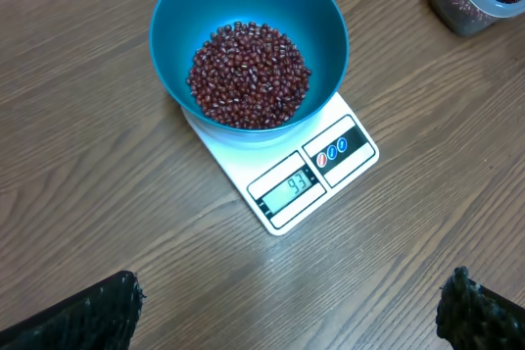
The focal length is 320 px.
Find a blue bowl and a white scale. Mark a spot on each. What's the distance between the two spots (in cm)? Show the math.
Blue bowl: at (187, 19), depth ≈ 29.2 cm
White scale: at (289, 170), depth ≈ 33.0 cm
Difference across the image ≈ 16.7 cm
Depth difference = 33.0 - 29.2 = 3.8 cm
Distance = √(difference across the image² + depth difference²) = √(16.7² + 3.8²) = 17.1 cm
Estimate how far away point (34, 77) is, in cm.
33.3
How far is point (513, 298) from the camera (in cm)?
35.9
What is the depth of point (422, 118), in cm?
38.8
